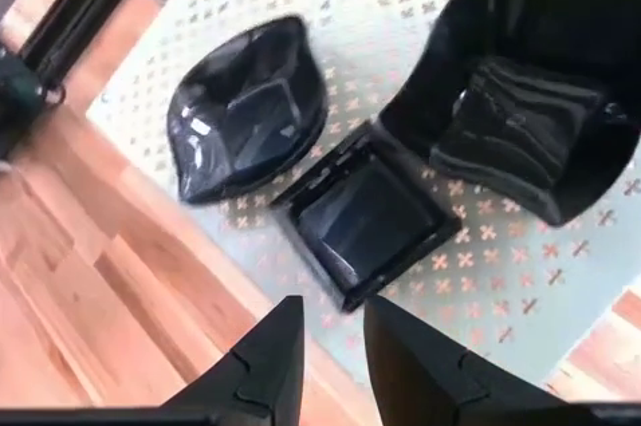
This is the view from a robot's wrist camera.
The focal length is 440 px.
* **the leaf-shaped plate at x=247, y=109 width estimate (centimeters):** 8.9
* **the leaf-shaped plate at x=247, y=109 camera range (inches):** 8.9
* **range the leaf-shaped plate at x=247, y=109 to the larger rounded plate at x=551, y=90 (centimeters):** 14.2
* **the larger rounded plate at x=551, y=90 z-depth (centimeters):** 18.8
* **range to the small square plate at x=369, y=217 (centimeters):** 20.1
